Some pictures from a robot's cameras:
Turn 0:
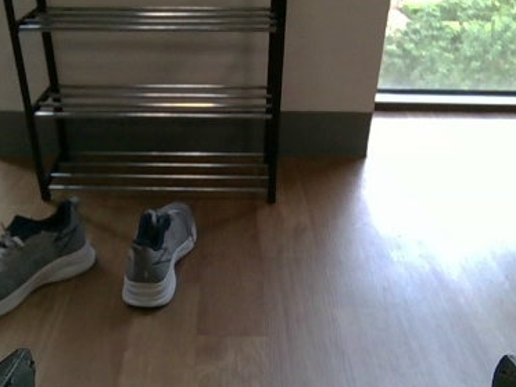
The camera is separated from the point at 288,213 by 1164 millimeters.
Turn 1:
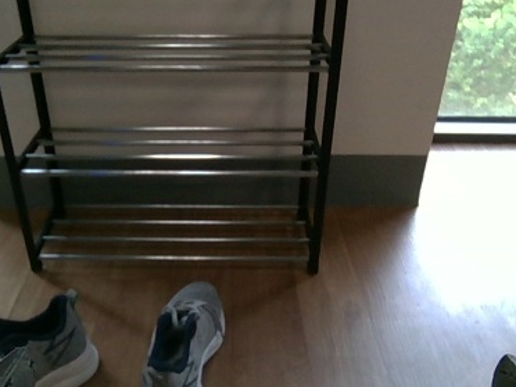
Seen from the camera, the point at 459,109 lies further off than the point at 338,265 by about 584 millimeters.
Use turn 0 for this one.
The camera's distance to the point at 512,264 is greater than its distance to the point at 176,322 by 198 millimeters.
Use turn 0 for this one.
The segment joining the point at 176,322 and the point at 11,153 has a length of 756 millimeters.
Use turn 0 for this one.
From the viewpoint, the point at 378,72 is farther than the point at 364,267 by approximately 303 millimeters.
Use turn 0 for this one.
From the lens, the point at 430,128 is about 1599 millimeters away.
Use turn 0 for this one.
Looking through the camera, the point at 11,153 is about 1342 millimeters away.
